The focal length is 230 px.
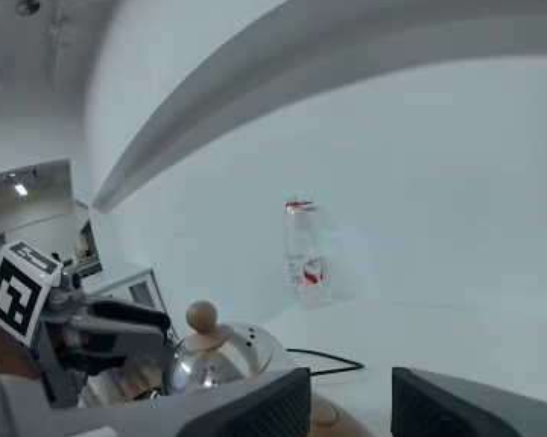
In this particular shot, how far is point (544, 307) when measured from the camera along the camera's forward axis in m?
0.229

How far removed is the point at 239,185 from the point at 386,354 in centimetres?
67.8

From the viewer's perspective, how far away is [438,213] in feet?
1.280

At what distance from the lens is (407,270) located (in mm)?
457

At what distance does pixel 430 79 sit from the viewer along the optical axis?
359 mm

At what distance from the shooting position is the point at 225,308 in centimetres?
110.7

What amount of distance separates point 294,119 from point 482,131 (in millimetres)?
450

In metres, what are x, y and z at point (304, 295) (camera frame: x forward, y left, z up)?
(0.595, -0.077, -0.205)

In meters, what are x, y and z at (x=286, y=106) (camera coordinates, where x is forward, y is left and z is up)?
(0.623, -0.022, 0.303)

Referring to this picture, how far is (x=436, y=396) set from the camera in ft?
0.161

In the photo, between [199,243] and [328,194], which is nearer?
[328,194]

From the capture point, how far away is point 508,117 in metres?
0.265

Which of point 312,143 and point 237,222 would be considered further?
point 237,222

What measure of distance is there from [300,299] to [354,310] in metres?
0.159

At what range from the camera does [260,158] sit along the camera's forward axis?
724 mm

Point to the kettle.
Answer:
(216, 354)

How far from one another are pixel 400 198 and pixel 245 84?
0.587 metres

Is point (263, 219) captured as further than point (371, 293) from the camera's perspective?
Yes
